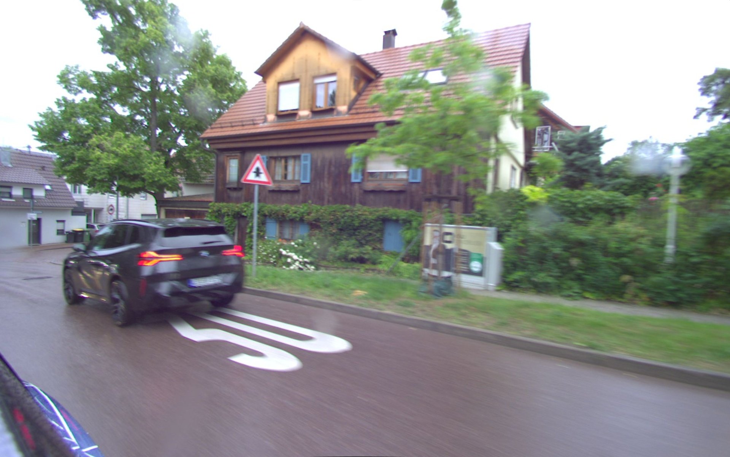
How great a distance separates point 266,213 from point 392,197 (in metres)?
5.64

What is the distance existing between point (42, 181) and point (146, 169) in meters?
18.2

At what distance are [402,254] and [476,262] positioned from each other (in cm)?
385

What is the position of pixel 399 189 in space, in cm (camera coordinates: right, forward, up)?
(140, 1308, 126)

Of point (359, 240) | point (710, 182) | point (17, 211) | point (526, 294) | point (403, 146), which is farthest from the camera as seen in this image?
point (17, 211)

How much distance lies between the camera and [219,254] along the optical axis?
549 cm

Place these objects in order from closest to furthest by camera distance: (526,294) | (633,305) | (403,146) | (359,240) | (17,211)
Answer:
(403,146)
(633,305)
(526,294)
(359,240)
(17,211)

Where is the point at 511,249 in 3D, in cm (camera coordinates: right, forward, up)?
(385, 963, -54)

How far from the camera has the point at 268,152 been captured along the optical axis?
640 inches

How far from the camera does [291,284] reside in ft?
27.5

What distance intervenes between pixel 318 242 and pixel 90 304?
7.69m

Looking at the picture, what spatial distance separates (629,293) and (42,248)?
3624 cm

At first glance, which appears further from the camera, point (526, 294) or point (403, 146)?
point (526, 294)

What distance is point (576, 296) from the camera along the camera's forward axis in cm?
832

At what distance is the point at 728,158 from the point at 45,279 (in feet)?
67.7

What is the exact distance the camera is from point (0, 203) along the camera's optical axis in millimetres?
26132

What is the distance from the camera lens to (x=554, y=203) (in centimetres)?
1085

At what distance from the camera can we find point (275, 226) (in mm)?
16035

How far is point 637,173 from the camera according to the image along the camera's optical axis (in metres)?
15.5

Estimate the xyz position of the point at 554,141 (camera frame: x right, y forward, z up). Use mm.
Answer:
(6580, 12801, 2795)

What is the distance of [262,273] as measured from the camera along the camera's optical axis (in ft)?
20.4

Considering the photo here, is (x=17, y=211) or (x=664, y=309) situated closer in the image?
(x=664, y=309)

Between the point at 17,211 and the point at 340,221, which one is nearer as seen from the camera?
the point at 340,221
